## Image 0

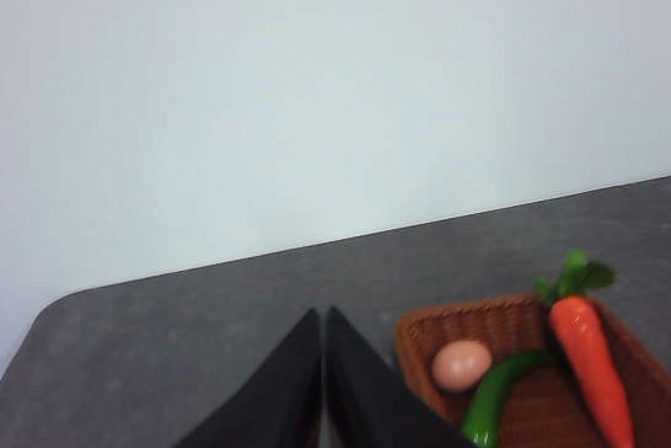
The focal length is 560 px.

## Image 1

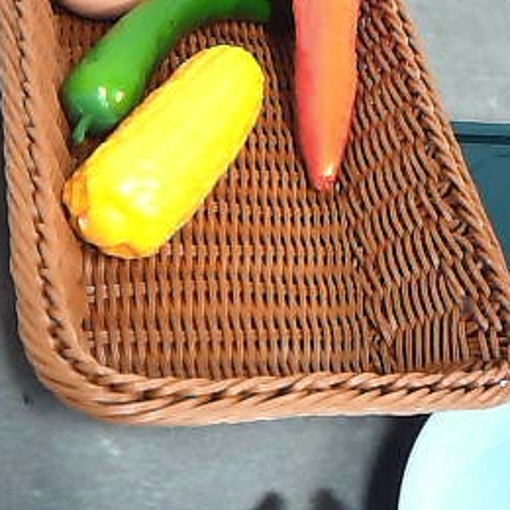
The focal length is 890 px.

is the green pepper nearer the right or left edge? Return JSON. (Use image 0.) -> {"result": "right"}
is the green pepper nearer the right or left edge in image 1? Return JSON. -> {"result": "left"}
